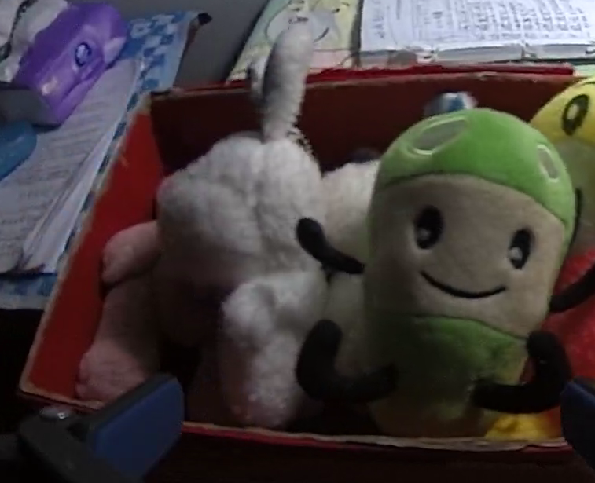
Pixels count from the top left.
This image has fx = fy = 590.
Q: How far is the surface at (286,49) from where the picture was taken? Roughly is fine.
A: 23 cm
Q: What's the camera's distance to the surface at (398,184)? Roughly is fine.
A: 20 cm
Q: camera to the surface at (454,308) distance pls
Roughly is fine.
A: 18 cm
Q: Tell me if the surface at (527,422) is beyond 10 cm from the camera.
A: yes
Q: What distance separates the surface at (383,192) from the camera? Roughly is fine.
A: 20 cm
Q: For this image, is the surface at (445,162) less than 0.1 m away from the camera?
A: no
